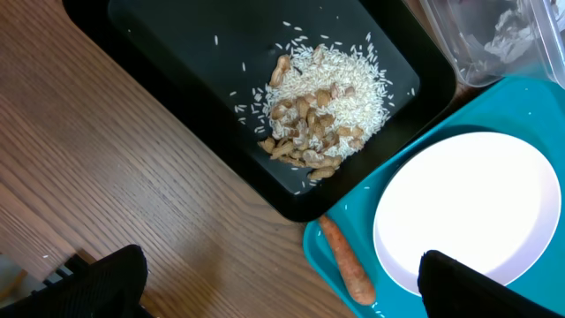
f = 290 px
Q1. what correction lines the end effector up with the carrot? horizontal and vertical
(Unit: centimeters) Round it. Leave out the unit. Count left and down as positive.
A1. [-7, +16]

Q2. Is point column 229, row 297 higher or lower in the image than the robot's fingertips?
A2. lower

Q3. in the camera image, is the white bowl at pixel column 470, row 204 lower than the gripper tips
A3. no

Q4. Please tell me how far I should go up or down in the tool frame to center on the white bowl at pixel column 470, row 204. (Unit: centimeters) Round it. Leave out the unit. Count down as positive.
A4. +10

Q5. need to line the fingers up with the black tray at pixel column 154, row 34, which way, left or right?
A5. left

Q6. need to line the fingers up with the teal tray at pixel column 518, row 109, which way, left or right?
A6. right

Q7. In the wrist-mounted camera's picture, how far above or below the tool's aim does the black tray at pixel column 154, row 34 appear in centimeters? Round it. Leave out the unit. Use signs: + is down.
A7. -6

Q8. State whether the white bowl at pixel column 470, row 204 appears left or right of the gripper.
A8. right

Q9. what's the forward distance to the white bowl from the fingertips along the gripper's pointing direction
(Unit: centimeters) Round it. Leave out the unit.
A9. 18

